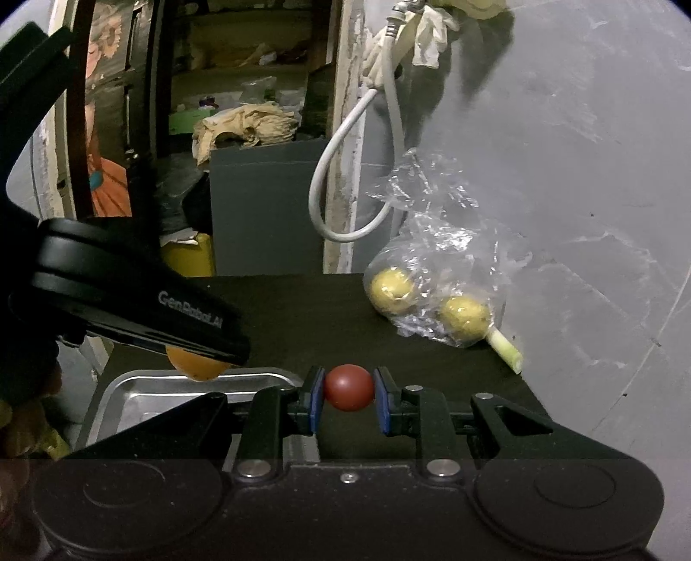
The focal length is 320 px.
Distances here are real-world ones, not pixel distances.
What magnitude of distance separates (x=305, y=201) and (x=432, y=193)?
760 millimetres

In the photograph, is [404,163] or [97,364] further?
[97,364]

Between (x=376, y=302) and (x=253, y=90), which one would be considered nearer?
(x=376, y=302)

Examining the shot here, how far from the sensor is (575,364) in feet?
0.862

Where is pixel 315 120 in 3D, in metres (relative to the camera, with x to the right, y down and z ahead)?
(-0.144, -0.742, 1.205)

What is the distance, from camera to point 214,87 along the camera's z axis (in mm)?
1469

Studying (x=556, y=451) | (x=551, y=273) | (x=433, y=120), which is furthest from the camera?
(x=433, y=120)

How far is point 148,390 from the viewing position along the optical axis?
270 millimetres

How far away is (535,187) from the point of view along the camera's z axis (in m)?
0.305

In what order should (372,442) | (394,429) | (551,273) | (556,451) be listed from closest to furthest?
(556,451) → (394,429) → (372,442) → (551,273)

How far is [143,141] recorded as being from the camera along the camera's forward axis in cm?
112.9

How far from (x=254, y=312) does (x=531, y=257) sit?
0.347 m

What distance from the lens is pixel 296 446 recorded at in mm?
245

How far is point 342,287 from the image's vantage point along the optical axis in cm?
47.7

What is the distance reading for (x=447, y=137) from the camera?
0.473m

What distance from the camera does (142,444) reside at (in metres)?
0.058

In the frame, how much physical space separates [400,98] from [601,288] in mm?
597

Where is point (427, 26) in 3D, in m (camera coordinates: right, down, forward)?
(0.130, -0.448, 0.382)

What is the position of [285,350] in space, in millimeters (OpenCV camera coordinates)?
(-71, 58, 354)

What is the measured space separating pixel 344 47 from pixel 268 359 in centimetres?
64.8

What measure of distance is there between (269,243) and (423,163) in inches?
32.35

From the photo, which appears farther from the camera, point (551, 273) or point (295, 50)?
point (295, 50)

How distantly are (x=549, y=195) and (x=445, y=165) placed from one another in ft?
0.532
